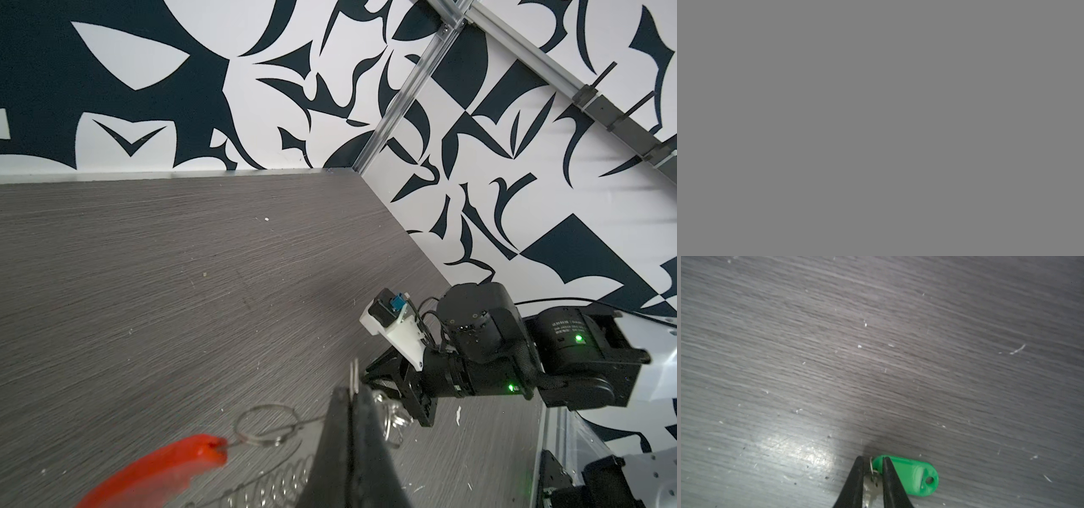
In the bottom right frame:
Sideways, where's the keys at (908, 476) compared to the fingertips, in centimeters?
=> That's 2.5 centimeters to the right.
In the gripper's frame of reference, is the keys at (908, 476) up or down from the jaws' axis, and how much, in centimeters?
=> Shift 0.9 centimeters down to line up.
